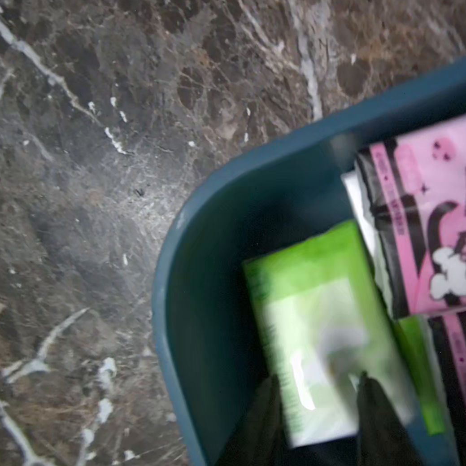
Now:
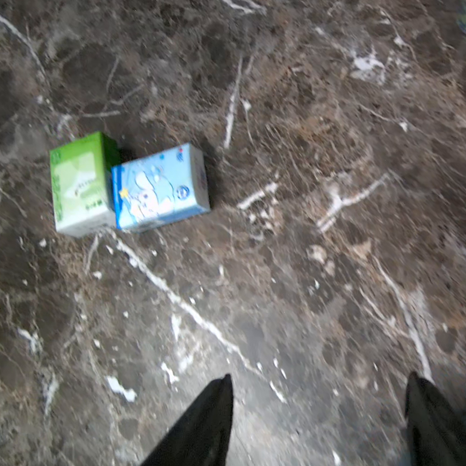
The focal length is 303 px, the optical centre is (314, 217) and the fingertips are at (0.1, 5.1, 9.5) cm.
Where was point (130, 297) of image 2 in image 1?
out of view
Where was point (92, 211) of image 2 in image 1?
out of view
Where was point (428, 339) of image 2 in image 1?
[326, 75]
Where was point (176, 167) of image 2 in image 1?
out of view
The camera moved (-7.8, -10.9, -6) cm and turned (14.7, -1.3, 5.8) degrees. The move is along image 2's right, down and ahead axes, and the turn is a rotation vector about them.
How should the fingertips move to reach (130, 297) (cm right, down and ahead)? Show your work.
Same point in image 1: out of view, so can't triangulate
Depth by eye ≈ 26.3 cm
Right of the camera ≈ -16.0 cm
Down from the camera ≈ 6.4 cm
Offset = (right, down, depth) − fingertips = (-16.0, 6.4, 26.3) − (0.1, 5.1, 9.5) = (-16.1, 1.3, 16.8) cm
Between the fingers? no
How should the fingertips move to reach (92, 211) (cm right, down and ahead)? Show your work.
Same point in image 1: out of view, so can't triangulate
Depth by eye ≈ 25.0 cm
Right of the camera = (x − centre x) × depth / focal length = (92 − 314) × 25.0 / 303 = -18.3 cm
Down from the camera = (y − centre y) × depth / focal length = (211 − 217) × 25.0 / 303 = -0.5 cm
Offset = (right, down, depth) − fingertips = (-18.3, -0.5, 25.0) − (0.1, 5.1, 9.5) = (-18.4, -5.6, 15.5) cm
Between the fingers? no
